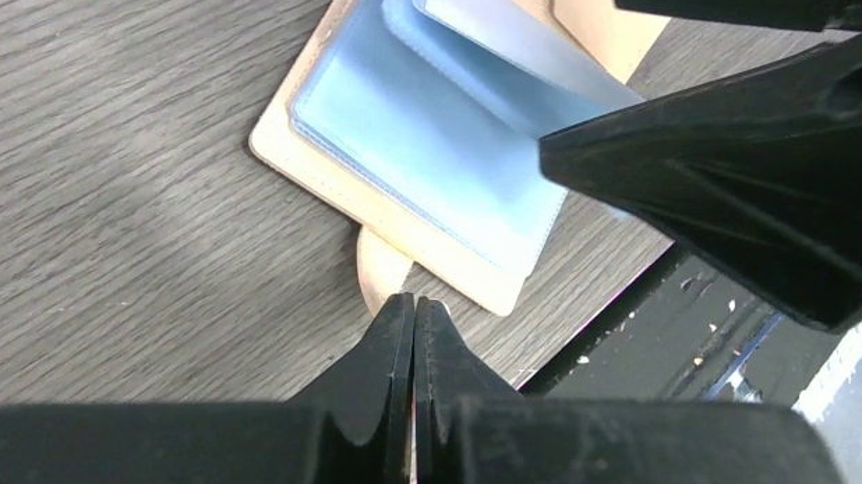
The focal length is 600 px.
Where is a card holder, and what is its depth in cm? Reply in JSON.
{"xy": [399, 112], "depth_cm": 18.0}
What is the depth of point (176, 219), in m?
0.16
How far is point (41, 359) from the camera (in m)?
0.14
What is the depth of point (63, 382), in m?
0.15
